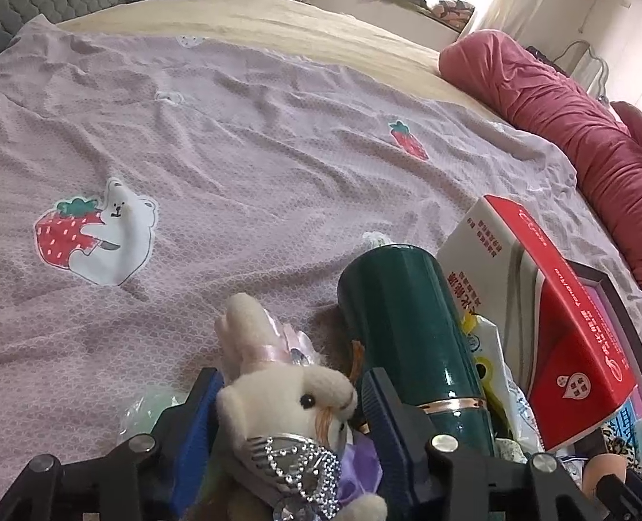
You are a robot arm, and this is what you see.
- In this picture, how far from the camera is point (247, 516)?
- about 0.114 m
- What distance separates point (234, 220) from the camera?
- about 0.247 m
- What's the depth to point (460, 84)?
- about 0.984 m
